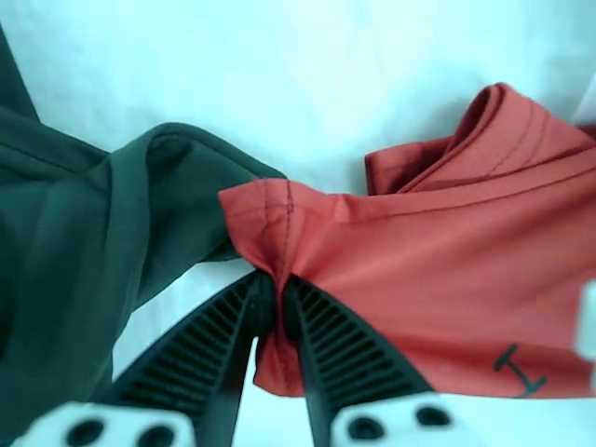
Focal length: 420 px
The surface at (349, 249) is at a depth of 0.142 m.
The depth of the surface at (456, 287) is 0.150 m.
The surface at (20, 101) has a depth from the camera of 0.132 m.
Of the surface at (252, 133) and the surface at (172, 358), the camera is closer to the surface at (172, 358).
The surface at (10, 46) lies at roughly 0.142 m from the camera.
The surface at (15, 131) sits 0.129 m from the camera.
Measured point to point, the surface at (20, 101) and the surface at (10, 46) are 0.027 m apart.
The surface at (252, 133) lies at a distance from the surface at (172, 358) of about 0.084 m.
